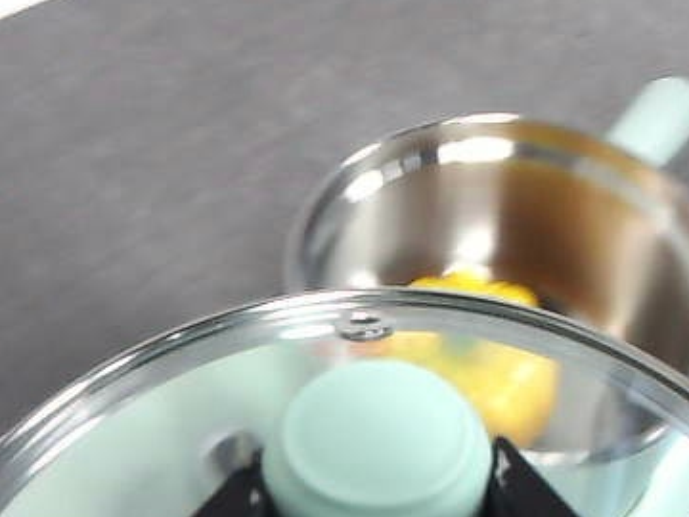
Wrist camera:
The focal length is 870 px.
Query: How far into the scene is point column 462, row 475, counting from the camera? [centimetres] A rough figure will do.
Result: 10
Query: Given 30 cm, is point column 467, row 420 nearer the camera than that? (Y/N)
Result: Y
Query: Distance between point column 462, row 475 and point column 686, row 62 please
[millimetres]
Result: 574
